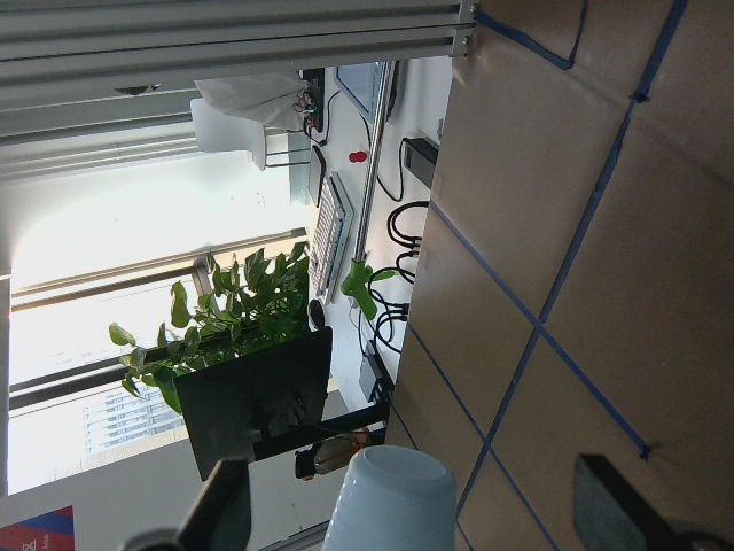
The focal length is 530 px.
**Identify the one closer to the camera: point <415, 454> or point <281, 387>.
1: point <281, 387>
2: point <415, 454>**
2

**How much is the distance from point <281, 387> to point <611, 126>?
1: 87.6 cm
2: 61.9 cm**
1

**Could you figure out which of point <694, 389> and point <419, 47> is farther away?
1: point <694, 389>
2: point <419, 47>**
2

